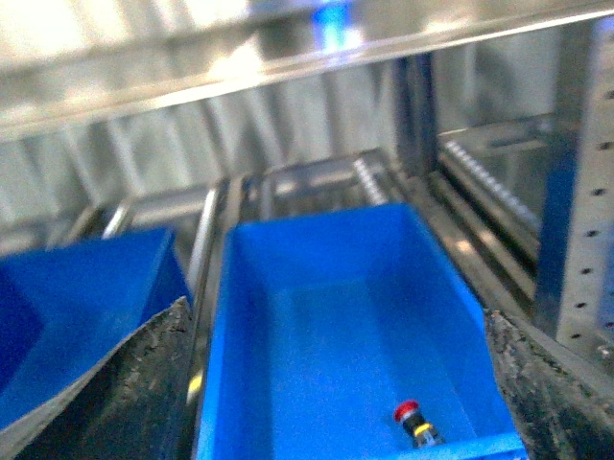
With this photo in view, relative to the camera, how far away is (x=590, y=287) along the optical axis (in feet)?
1.533

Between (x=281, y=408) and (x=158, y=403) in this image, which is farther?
(x=281, y=408)

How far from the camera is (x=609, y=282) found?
461 millimetres

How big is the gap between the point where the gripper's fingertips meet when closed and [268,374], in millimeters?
612

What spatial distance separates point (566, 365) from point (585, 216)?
0.432 m

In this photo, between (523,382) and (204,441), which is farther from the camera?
(204,441)

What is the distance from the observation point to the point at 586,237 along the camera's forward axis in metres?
0.431

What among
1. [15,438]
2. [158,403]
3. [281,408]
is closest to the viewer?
[15,438]

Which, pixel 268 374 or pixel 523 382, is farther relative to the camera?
pixel 268 374

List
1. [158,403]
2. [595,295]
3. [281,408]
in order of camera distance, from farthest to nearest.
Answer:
[281,408], [595,295], [158,403]

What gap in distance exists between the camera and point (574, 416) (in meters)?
0.069

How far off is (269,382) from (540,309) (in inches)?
17.32

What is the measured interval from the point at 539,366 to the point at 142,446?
8.2cm

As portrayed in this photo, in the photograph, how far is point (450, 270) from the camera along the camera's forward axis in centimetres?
55.2

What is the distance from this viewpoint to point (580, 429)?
68mm

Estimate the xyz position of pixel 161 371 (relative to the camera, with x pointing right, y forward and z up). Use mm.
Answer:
(-31, 82, -30)

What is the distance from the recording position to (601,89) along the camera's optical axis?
0.345 meters

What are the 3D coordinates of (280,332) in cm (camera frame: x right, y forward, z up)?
(-5.1, 74.0, -19.1)

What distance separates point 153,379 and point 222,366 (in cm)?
46.0

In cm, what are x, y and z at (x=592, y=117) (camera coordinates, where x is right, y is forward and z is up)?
(27.1, 35.8, 11.0)

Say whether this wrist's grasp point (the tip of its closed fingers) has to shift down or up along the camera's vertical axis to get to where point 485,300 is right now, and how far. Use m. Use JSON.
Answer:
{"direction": "down", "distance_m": 0.091}

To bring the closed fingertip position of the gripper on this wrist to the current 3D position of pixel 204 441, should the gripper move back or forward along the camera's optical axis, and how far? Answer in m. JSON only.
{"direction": "forward", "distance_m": 0.311}

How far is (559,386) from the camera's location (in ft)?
0.236

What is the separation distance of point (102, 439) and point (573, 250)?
0.512 m

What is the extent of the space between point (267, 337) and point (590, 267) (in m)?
0.526

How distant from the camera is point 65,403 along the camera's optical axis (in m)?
0.065

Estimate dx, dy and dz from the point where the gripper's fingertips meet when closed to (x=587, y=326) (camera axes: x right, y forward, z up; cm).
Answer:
(36.3, 39.9, -10.0)
